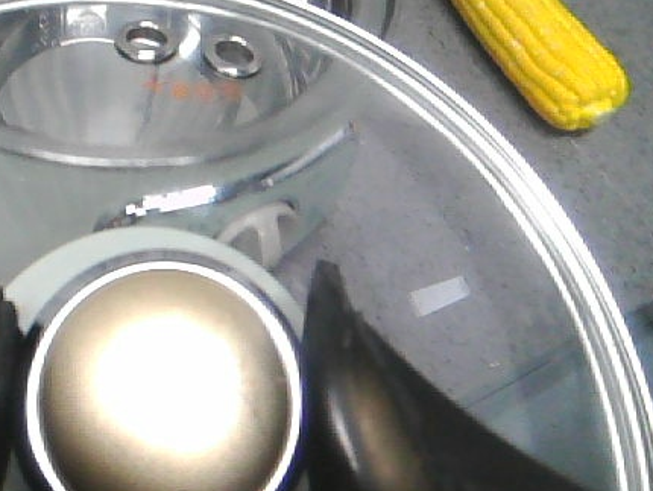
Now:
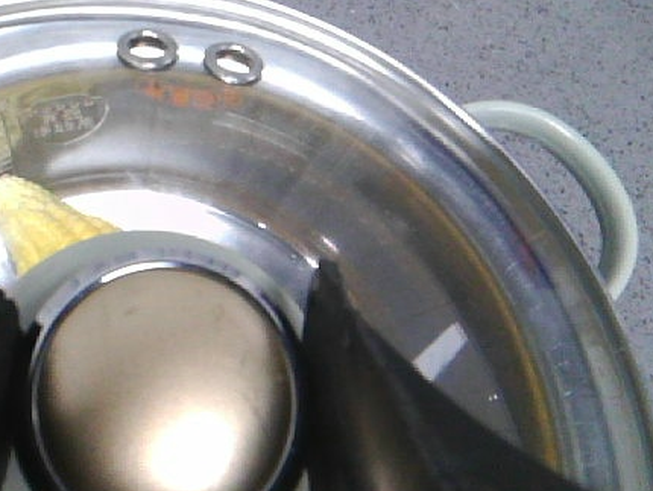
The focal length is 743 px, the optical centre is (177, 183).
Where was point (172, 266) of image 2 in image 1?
moved
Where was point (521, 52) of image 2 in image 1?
out of view
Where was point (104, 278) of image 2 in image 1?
moved
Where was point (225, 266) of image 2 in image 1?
moved
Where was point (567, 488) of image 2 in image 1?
on the gripper
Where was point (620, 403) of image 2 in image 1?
out of view
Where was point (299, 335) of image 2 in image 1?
on the gripper
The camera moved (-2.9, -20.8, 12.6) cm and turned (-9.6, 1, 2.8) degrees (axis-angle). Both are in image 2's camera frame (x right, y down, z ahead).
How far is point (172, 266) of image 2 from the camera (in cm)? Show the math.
Same point in image 1: it moved, so can't triangulate
Estimated depth ≈ 11.2 cm
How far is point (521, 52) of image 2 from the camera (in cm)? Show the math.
Same point in image 1: out of view, so can't triangulate
Estimated depth ≈ 39.2 cm
